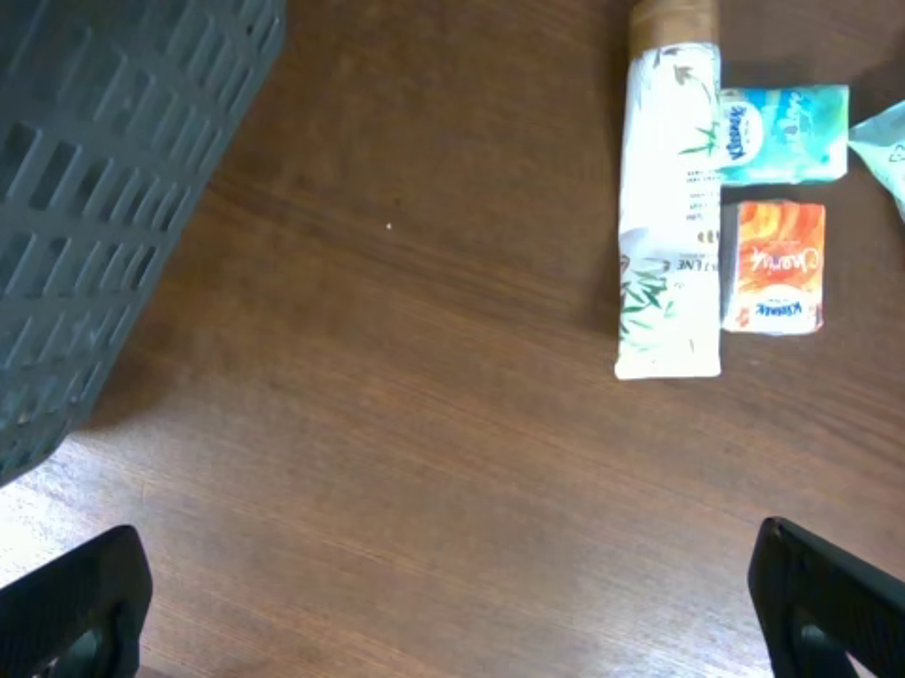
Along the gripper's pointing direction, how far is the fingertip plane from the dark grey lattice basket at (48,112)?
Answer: 14.1 cm
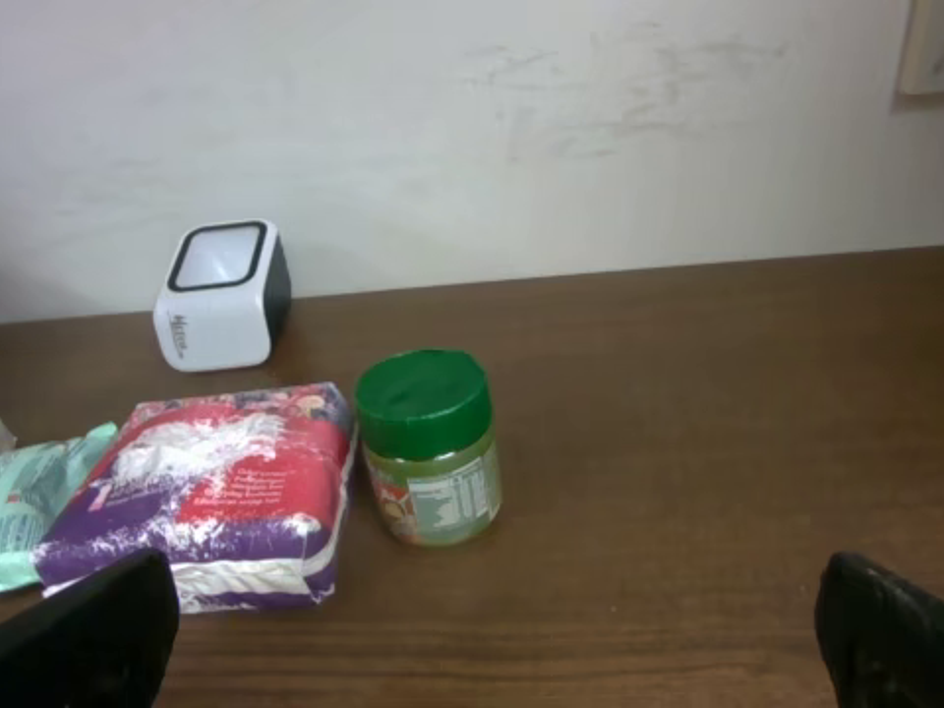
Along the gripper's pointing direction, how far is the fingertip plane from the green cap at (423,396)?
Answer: 19.6 cm
